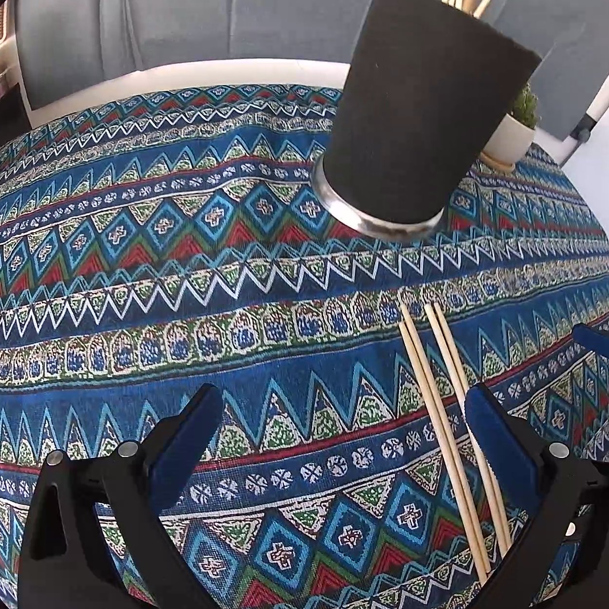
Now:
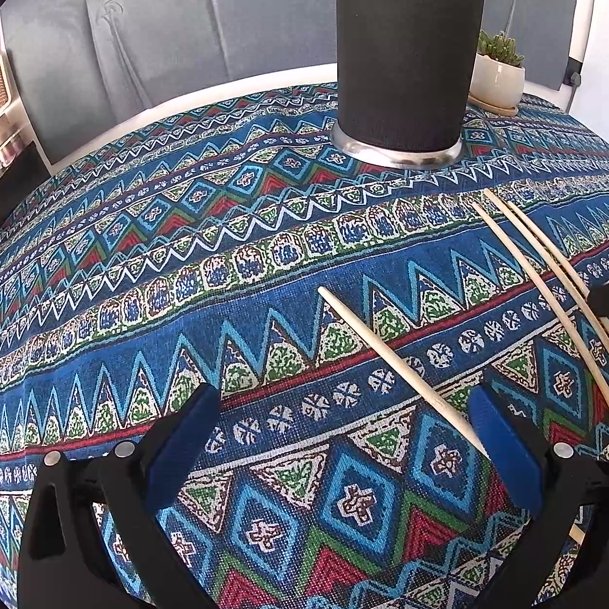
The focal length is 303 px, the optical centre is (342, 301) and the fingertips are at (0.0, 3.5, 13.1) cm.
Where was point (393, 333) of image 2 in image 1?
[327, 433]
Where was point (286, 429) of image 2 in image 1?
[232, 497]
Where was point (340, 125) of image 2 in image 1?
[324, 168]
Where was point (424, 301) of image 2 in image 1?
[360, 406]
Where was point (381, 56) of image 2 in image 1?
[388, 120]
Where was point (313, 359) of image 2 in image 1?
[257, 445]
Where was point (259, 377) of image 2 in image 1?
[212, 452]
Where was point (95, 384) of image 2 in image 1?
[65, 423]
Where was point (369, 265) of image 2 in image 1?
[319, 362]
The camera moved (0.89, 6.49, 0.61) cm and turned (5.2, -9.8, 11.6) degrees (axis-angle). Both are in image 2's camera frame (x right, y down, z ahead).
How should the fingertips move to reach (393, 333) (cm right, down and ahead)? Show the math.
Same point in image 1: (327, 433)
Lens distortion: too large to triangulate
Depth by eye: about 13.2 cm
Right of the camera = (x - centre x) * depth / focal length = (393 - 342) * 13.2 / 303 = 2.2 cm
Down from the camera = (y - centre y) * depth / focal length = (333 - 301) * 13.2 / 303 = 1.4 cm
Offset = (right, down, depth) - fingertips = (2.2, 1.4, 13.2) - (0.0, 3.5, 13.1) = (2.2, -2.1, 0.1) cm
Would the fingertips close on that exact spot? no
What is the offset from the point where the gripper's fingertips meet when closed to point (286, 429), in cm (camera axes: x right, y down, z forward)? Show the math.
Same point in image 1: (232, 497)
Lens distortion: too large to triangulate
Depth by eye: about 10.9 cm
Right of the camera: about -2.2 cm
Down from the camera: about 5.0 cm
Offset = (right, down, depth) - fingertips = (-2.2, 5.0, 10.9) - (0.0, 3.5, 13.1) = (-2.2, 1.5, -2.2) cm
Would the fingertips close on that exact spot? maybe
